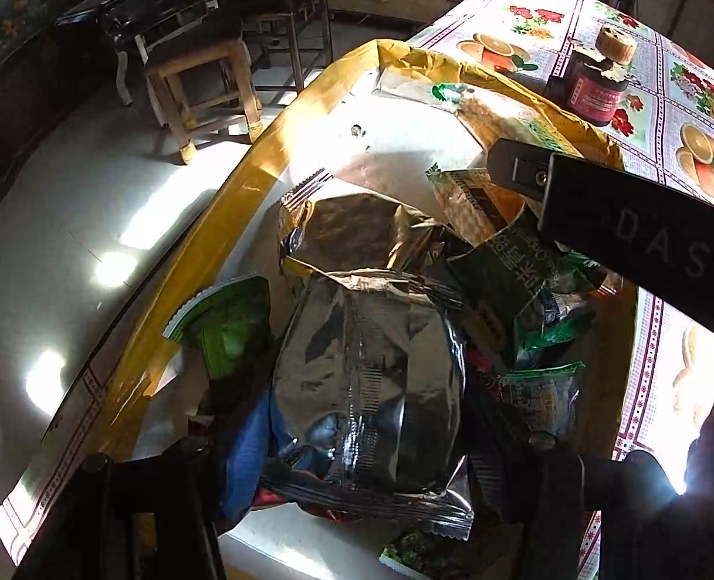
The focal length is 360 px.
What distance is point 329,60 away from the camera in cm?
151.5

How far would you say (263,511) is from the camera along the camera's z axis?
13.2cm

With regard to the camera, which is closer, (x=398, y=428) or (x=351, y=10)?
(x=398, y=428)

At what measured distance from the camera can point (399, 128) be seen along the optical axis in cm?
22.3

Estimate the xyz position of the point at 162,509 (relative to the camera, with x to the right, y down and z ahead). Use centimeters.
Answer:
(-4.0, 4.5, 5.5)

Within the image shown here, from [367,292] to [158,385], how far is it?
10.2 centimetres

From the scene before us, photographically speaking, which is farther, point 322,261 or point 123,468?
point 322,261

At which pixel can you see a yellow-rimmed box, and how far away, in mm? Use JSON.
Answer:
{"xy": [251, 174], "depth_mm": 156}

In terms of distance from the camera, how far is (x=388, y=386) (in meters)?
0.10

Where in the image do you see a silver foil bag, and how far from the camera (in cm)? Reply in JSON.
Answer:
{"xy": [369, 380], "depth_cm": 9.7}

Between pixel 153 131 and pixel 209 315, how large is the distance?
181.7 cm

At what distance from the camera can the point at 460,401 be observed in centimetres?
9.6

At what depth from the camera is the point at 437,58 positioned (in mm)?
200

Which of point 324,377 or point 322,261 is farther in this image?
point 322,261

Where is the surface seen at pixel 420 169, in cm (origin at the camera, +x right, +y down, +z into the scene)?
(3.9, -7.4, 21.0)

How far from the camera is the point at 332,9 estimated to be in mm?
1773

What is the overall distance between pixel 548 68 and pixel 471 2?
0.18 m

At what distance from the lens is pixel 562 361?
6.06 inches

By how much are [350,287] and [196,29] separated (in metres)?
1.57
